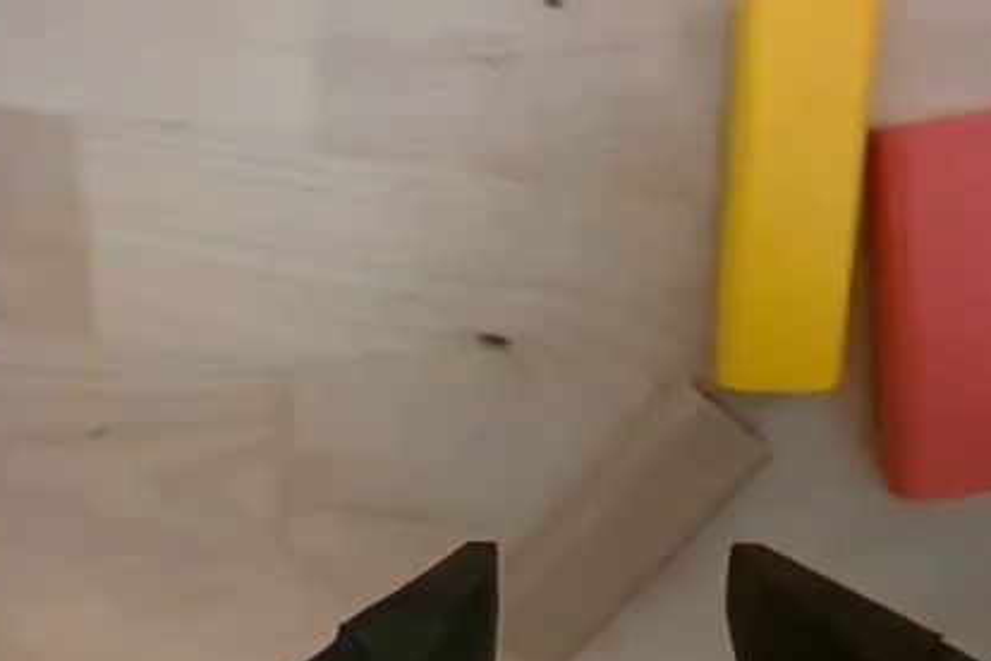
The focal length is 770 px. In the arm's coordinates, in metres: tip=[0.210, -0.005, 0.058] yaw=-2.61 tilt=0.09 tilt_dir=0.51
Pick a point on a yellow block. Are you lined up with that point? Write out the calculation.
Yellow block: pixel (795, 195)
Spot straight below the gripper: (620, 414)
Offset right in the picture ~ 0.030 m
Offset up in the picture ~ 0.047 m
Picture right, in the arm's axes = (cos(yaw), sin(yaw)) = (cos(-2.61), sin(-2.61)) = (-0.862, -0.507)
Picture up, in the arm's axes = (-sin(yaw), cos(yaw)) = (0.507, -0.862)
Move = offset right * picture right + offset up * picture up = 0.030 * (-0.862, -0.507) + 0.047 * (0.507, -0.862) = (-0.002, -0.056) m
Goal = tip + move = (0.210, -0.005) + (-0.002, -0.056) = (0.208, -0.061) m
Distance to move = sqrt((-0.002)**2 + (-0.056)**2) = 0.056 m
Lined up (within 0.02 m)? 0.056 >= 0.02, so no
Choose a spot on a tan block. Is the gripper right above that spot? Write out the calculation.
Tan block: pixel (630, 520)
Spot straight below the gripper: (620, 414)
Offset right in the picture ~ 0.004 m
Offset up in the picture ~ -0.025 m
Picture right, in the arm's axes = (cos(yaw), sin(yaw)) = (cos(-2.61), sin(-2.61)) = (-0.862, -0.507)
Picture up, in the arm's axes = (-sin(yaw), cos(yaw)) = (0.507, -0.862)
Move = offset right * picture right + offset up * picture up = 0.004 * (-0.862, -0.507) + (-0.025) * (0.507, -0.862) = (-0.016, 0.020) m
Goal = tip + move = (0.210, -0.005) + (-0.016, 0.020) = (0.194, 0.015) m
Distance to move = sqrt((-0.016)**2 + 0.020**2) = 0.026 m
Lined up (within 0.02 m)? 0.026 >= 0.02, so no
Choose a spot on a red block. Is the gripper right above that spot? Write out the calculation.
Red block: pixel (946, 302)
Spot straight below the gripper: (620, 414)
Offset right in the picture ~ 0.061 m
Offset up in the picture ~ 0.028 m
Picture right, in the arm's axes = (cos(yaw), sin(yaw)) = (cos(-2.61), sin(-2.61)) = (-0.862, -0.507)
Picture up, in the arm's axes = (-sin(yaw), cos(yaw)) = (0.507, -0.862)
Move = offset right * picture right + offset up * picture up = 0.061 * (-0.862, -0.507) + 0.028 * (0.507, -0.862) = (-0.038, -0.055) m
Goal = tip + move = (0.210, -0.005) + (-0.038, -0.055) = (0.172, -0.060) m
Distance to move = sqrt((-0.038)**2 + (-0.055)**2) = 0.067 m
Lined up (within 0.02 m)? 0.067 >= 0.02, so no
